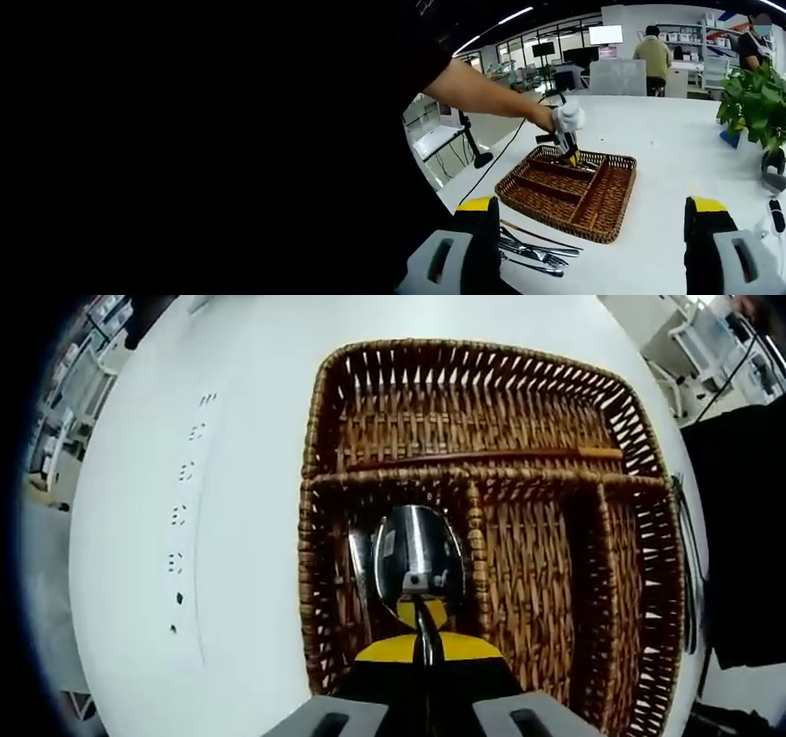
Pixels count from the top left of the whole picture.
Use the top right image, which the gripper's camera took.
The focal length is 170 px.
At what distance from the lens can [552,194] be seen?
0.430 metres

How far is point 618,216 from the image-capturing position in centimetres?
31.7

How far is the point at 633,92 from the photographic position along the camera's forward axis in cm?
117.3

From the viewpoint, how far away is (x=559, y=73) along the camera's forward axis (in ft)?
14.232

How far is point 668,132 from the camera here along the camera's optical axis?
2.190 feet

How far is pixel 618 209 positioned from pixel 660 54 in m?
2.313

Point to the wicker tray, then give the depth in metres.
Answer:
(600, 225), 0.351 metres

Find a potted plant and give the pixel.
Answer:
(760, 114)

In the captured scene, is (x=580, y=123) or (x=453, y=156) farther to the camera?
(x=453, y=156)

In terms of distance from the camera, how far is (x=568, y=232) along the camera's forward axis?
33.7 centimetres

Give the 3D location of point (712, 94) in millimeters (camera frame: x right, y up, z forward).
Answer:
(1977, 785, 2028)

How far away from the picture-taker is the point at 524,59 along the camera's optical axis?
523.7 cm

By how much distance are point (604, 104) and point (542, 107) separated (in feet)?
2.406

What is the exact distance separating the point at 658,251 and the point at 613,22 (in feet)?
18.426

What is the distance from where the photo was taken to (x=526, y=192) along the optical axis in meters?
0.463

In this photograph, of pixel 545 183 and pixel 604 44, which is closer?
pixel 545 183

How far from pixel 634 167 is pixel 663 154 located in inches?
6.86

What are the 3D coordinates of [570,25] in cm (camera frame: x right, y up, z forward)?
(-66.4, 419.0, 461.9)

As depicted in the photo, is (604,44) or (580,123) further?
(604,44)
